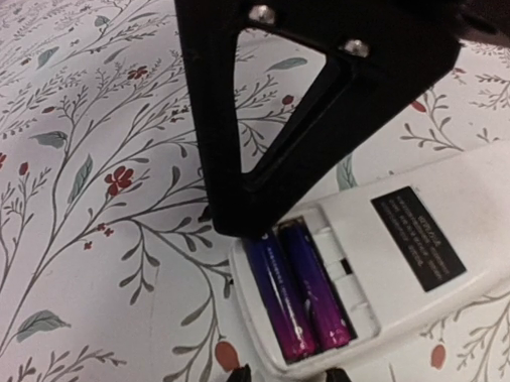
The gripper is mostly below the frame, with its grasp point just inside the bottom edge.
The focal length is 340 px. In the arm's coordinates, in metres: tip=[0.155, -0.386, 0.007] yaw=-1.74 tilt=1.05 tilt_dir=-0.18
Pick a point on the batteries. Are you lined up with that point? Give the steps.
Batteries: pixel (295, 292)
Going straight down, the gripper lands at: (288, 381)
Error right in the picture ~ 0.002 m
Error up in the picture ~ 0.026 m
Picture right, in the arm's axes = (cos(yaw), sin(yaw)) = (cos(-1.74), sin(-1.74)) = (-0.168, -0.986)
Picture up, in the arm's axes = (-sin(yaw), cos(yaw)) = (0.986, -0.168)
Move = error right * picture right + error up * picture up = 0.002 * (-0.168, -0.986) + 0.026 * (0.986, -0.168) = (0.025, -0.006) m
New position = tip + move = (0.155, -0.386) + (0.025, -0.006) = (0.180, -0.392) m
Distance to move = sqrt(0.025**2 + (-0.006)**2) = 0.026 m
Lined up (within 0.02 m)? 0.026 >= 0.02, so no
